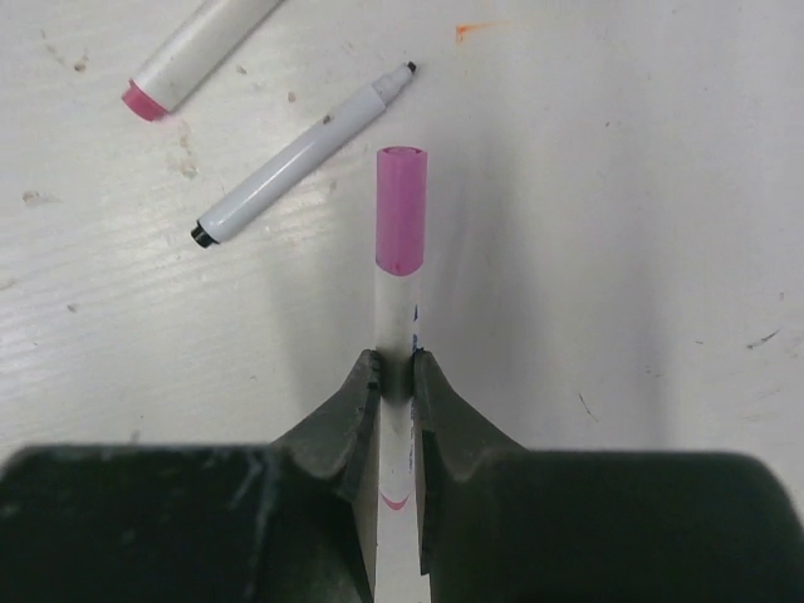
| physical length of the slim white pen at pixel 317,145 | 0.086 m |
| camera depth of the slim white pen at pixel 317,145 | 0.150 m |
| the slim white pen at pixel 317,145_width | 0.010 m |
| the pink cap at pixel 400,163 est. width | 0.012 m |
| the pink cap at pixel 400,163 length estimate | 0.031 m |
